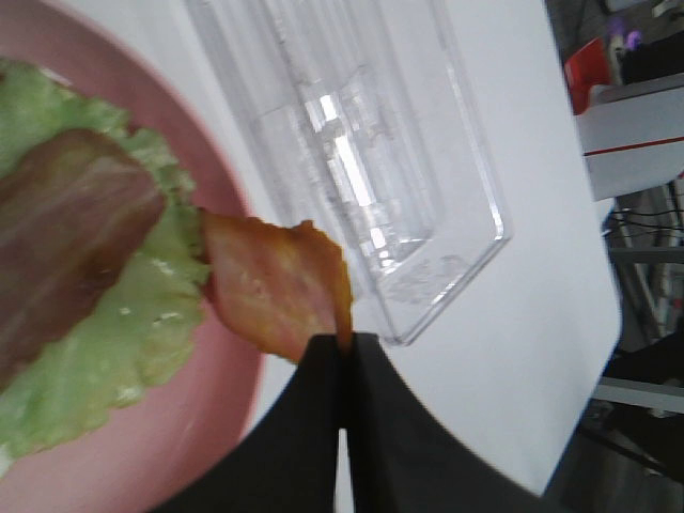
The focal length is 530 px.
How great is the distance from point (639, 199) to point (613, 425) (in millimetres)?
1206

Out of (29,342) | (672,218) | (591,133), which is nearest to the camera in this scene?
(29,342)

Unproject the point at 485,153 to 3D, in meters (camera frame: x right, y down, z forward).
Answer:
(0.087, -0.048, 0.316)

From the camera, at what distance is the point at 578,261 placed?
1.748 feet

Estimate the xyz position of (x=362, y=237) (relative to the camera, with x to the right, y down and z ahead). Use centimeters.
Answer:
(1.3, 0.3, 30.5)

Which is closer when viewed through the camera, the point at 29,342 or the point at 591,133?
the point at 29,342

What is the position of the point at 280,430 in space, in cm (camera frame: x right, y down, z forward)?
(-0.9, 2.9, 7.9)

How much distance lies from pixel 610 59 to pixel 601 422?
1.659 meters

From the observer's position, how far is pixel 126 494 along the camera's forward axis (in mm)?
190

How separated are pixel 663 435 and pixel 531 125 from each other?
165.9cm

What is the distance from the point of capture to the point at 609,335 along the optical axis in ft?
1.905

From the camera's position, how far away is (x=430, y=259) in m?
0.327

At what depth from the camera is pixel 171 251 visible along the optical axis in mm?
183

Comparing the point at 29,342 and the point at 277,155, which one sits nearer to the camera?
the point at 29,342

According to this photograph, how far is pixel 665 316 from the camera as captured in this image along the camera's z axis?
2651mm

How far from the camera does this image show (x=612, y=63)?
100.00 inches

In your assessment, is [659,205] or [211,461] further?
[659,205]

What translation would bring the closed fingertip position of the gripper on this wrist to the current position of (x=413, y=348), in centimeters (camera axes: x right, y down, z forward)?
(4.6, 4.2, 21.4)

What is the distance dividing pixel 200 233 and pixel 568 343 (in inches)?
16.59

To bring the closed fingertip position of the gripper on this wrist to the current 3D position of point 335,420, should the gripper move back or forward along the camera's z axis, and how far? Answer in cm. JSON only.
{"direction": "back", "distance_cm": 3.2}

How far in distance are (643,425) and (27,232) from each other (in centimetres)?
202.9

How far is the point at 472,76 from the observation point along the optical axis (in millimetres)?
411

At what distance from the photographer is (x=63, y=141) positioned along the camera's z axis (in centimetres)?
16.6

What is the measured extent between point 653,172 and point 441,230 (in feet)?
4.503

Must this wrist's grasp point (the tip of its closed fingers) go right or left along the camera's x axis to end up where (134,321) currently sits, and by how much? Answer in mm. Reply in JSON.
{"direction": "left", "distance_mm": 67}

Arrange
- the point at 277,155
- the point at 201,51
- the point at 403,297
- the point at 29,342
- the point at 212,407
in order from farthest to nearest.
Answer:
1. the point at 403,297
2. the point at 277,155
3. the point at 201,51
4. the point at 212,407
5. the point at 29,342

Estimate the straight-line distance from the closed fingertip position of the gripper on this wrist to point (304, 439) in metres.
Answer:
0.045
